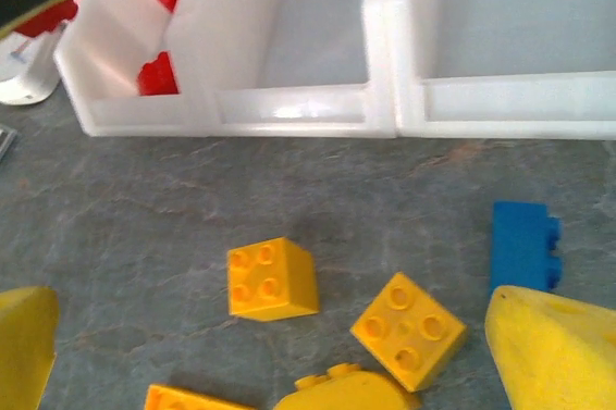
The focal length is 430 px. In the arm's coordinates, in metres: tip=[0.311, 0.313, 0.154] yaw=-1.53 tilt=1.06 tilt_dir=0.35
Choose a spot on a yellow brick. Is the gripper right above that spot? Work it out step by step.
Yellow brick: at (406, 330)
Going straight down, the gripper lands at: (386, 344)
Error right in the image ≈ 0.008 m
Error up in the image ≈ 0.005 m
Image right, in the arm's axes = (cos(yaw), sin(yaw)) = (cos(-1.53), sin(-1.53)) = (0.041, -0.999)
Image up, in the arm's axes = (-sin(yaw), cos(yaw)) = (0.999, 0.041)
Move = error right × image right + error up × image up = 0.008 × (0.041, -0.999) + 0.005 × (0.999, 0.041) = (0.005, -0.008) m
Target = tip + move = (0.311, 0.313) + (0.005, -0.008) = (0.316, 0.305) m
Distance to move = √(0.005² + (-0.008)²) = 0.009 m
Lined up (within 0.02 m)? 0.009 < 0.02, so yes
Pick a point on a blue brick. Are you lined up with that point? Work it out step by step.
Blue brick: at (525, 233)
Going straight down, the gripper lands at: (386, 344)
Error right in the image ≈ 0.059 m
Error up in the image ≈ 0.039 m
Image right, in the arm's axes = (cos(yaw), sin(yaw)) = (cos(-1.53), sin(-1.53)) = (0.041, -0.999)
Image up, in the arm's axes = (-sin(yaw), cos(yaw)) = (0.999, 0.041)
Move = error right × image right + error up × image up = 0.059 × (0.041, -0.999) + 0.039 × (0.999, 0.041) = (0.041, -0.057) m
Target = tip + move = (0.311, 0.313) + (0.041, -0.057) = (0.352, 0.256) m
Distance to move = √(0.041² + (-0.057)²) = 0.070 m
Lined up (within 0.02 m)? 0.070 ≥ 0.02, so no
